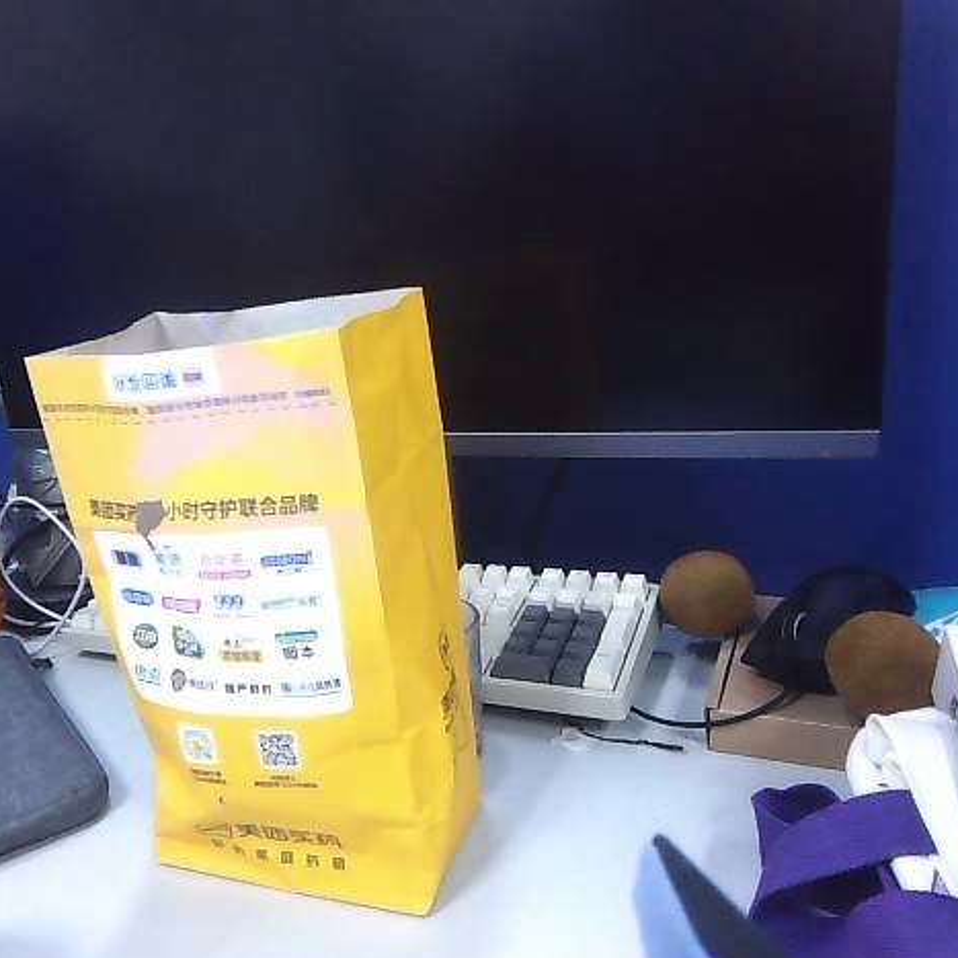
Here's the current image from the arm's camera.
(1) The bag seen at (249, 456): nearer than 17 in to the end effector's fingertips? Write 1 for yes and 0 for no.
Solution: 1
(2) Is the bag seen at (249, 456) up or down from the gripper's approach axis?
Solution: down
